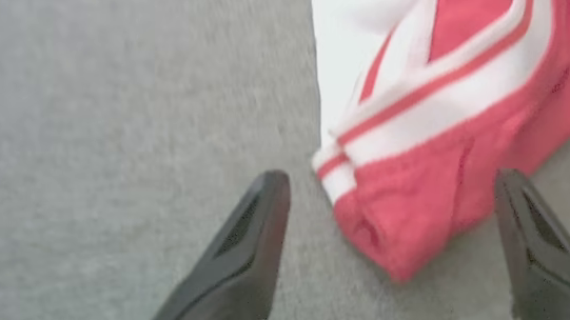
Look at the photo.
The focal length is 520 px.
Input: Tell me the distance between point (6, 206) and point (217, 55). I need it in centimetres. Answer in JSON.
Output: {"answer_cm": 7.6}
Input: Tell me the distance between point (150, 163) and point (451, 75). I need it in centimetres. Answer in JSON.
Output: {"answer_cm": 8.5}
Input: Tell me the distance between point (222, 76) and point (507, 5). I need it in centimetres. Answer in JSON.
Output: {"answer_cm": 9.2}
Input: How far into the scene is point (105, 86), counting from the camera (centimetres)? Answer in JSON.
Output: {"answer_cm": 17.0}
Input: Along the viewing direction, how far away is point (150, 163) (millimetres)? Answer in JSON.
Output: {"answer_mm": 150}
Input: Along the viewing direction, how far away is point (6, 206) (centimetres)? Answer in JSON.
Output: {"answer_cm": 14.1}
